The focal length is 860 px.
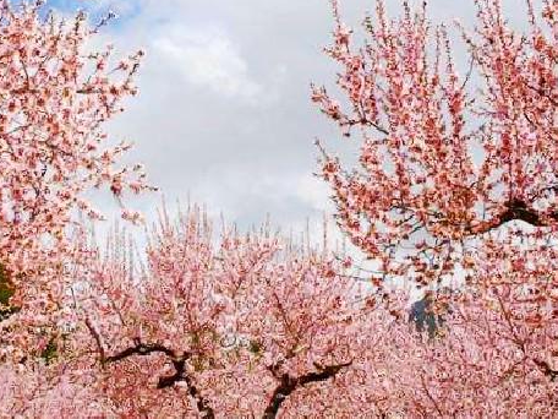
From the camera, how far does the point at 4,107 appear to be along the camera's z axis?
10034 mm

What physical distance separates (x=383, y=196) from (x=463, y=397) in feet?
49.1

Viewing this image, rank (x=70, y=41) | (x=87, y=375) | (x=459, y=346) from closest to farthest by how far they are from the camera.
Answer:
(x=70, y=41)
(x=87, y=375)
(x=459, y=346)

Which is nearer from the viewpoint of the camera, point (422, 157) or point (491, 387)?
point (422, 157)

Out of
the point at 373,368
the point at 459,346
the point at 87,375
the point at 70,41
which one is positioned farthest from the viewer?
the point at 373,368

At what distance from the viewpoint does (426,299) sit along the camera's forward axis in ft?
41.6

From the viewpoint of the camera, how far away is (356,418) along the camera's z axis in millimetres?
35246

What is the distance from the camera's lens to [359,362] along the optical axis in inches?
1086

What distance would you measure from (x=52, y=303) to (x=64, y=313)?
4007 millimetres

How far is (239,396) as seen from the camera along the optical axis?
2417cm

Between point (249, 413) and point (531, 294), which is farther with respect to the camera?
point (249, 413)

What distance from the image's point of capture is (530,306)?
44.9 feet

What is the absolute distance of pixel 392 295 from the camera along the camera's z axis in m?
12.2

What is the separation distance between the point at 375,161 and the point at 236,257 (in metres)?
12.9

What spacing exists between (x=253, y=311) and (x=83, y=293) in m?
4.61

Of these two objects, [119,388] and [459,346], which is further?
[459,346]

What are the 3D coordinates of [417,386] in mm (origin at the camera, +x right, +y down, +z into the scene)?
(4808, 6199, 31659)

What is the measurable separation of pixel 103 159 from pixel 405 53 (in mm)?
4250

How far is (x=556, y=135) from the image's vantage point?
445 inches

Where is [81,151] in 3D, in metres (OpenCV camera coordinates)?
(-2.52, -0.74, 10.80)

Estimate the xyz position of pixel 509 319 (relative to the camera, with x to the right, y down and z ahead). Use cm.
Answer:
(275, 131, 1091)

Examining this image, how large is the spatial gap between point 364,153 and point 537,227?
2420mm

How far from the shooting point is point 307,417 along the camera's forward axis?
3201cm
